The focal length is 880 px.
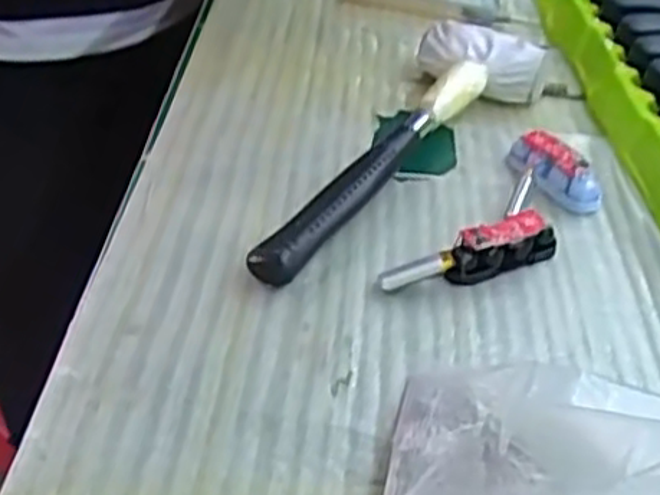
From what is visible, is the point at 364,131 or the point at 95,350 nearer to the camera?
the point at 95,350

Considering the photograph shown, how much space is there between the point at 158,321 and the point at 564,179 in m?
0.219

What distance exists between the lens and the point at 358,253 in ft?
1.361

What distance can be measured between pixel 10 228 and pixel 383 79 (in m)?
0.333

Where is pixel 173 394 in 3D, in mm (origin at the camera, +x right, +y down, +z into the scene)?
(-61, 57, 342)

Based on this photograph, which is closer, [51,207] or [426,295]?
[426,295]

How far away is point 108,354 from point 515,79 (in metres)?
0.291

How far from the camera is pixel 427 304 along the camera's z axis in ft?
1.291

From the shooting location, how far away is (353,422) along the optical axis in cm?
33.5

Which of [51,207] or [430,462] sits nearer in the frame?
[430,462]

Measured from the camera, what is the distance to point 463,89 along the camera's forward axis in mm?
492

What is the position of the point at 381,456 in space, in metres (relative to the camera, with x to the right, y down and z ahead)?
(0.019, 0.076, 0.320)

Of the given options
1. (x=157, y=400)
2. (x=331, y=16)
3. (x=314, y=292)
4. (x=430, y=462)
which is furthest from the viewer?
(x=331, y=16)

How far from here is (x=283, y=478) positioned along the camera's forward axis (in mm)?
315

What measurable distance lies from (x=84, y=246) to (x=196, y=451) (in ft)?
1.265

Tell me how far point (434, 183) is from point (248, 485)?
21.2 centimetres

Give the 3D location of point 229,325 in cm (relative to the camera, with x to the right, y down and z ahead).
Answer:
(-4.3, 3.4, 37.7)

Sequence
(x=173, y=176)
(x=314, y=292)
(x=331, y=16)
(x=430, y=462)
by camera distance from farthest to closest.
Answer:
(x=331, y=16) > (x=173, y=176) > (x=314, y=292) > (x=430, y=462)

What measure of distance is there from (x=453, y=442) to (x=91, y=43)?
0.592 metres

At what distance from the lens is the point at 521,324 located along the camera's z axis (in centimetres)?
39.0

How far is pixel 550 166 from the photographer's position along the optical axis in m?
0.457

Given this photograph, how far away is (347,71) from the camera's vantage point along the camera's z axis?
21.98 inches

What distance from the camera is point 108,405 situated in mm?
339
